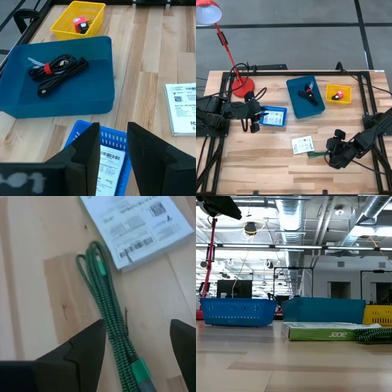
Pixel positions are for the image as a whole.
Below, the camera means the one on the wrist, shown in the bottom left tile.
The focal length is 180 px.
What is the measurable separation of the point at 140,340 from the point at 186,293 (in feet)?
0.21

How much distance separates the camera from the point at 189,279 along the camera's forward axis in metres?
0.17

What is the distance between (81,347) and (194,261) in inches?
6.28

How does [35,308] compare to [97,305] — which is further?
[35,308]

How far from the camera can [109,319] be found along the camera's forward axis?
0.17 meters

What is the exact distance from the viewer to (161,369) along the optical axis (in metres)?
0.16

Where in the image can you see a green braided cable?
(108, 313)

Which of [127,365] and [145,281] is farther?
[145,281]

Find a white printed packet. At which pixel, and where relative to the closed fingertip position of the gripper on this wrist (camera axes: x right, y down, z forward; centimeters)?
(135,223), offset (1.3, -9.1, 7.2)

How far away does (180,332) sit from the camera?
8.6 cm

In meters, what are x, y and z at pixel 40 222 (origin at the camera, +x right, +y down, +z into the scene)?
(-0.067, -0.085, 0.220)

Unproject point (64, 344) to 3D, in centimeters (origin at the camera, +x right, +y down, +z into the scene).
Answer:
(-1.3, 2.0, 7.3)

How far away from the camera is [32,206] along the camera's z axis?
22.8cm

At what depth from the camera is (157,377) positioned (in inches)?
6.15

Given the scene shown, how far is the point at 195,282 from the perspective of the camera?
0.17 metres

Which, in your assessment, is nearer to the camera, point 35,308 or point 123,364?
point 123,364

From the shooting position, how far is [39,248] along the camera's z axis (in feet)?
0.69

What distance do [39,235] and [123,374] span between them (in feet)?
0.57

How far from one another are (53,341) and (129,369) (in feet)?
0.26
